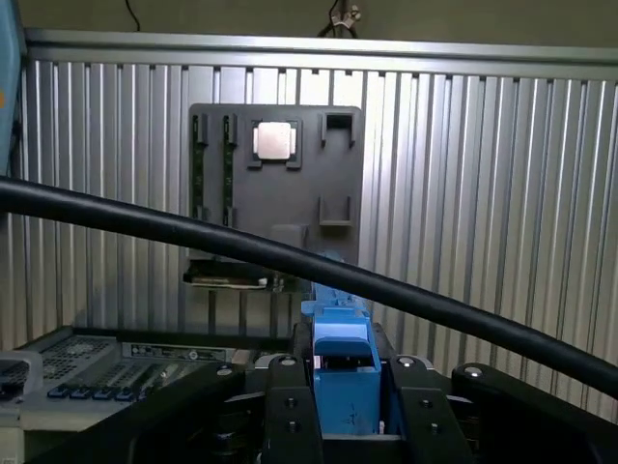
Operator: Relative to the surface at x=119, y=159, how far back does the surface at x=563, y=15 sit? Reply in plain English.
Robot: That's about 83.2 cm.
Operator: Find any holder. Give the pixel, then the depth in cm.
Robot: x=290, y=197, 45.8 cm
